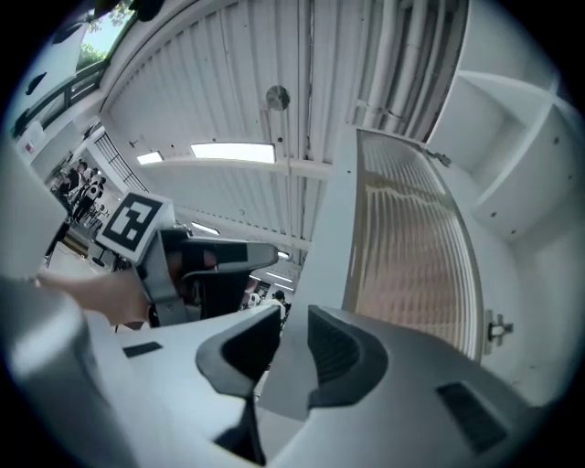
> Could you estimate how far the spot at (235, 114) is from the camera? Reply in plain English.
Measured from the camera, the spot at (235, 114) is 125 centimeters away.
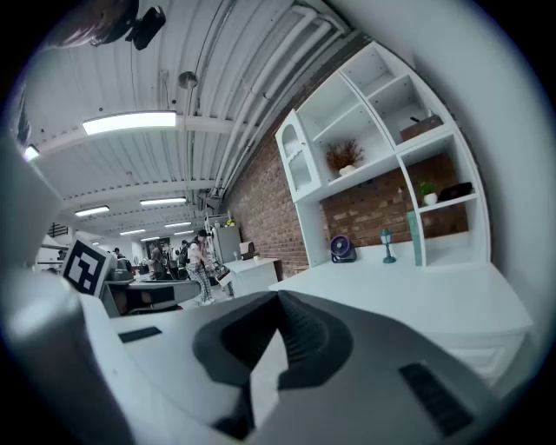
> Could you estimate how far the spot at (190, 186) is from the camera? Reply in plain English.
Measured from the camera, the spot at (190, 186) is 295 centimeters away.
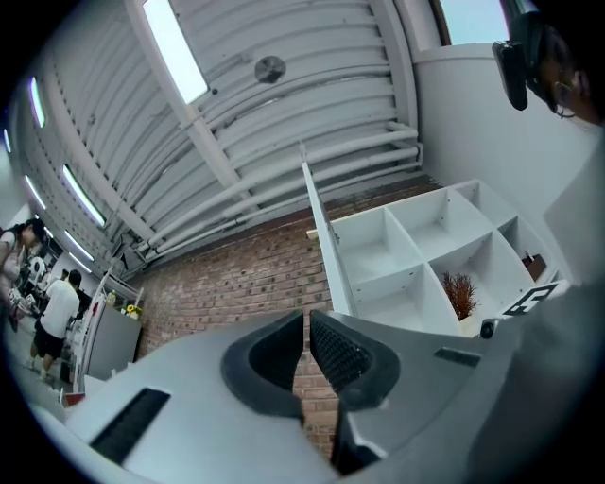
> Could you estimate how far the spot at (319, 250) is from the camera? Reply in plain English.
Measured from the camera, the spot at (319, 250) is 97 centimeters away.
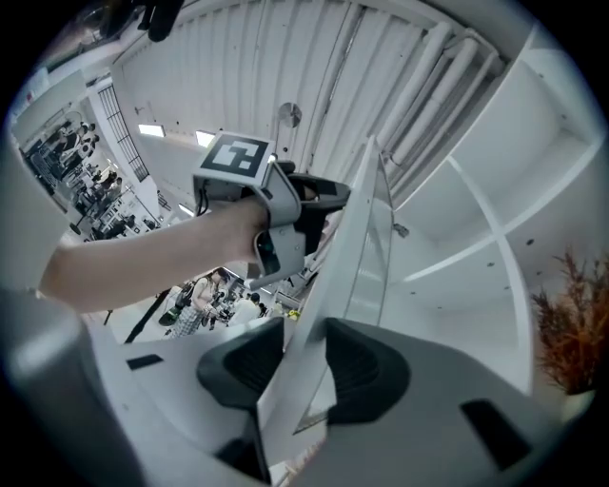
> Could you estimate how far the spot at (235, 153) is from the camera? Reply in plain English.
Measured from the camera, the spot at (235, 153) is 11 centimeters away.
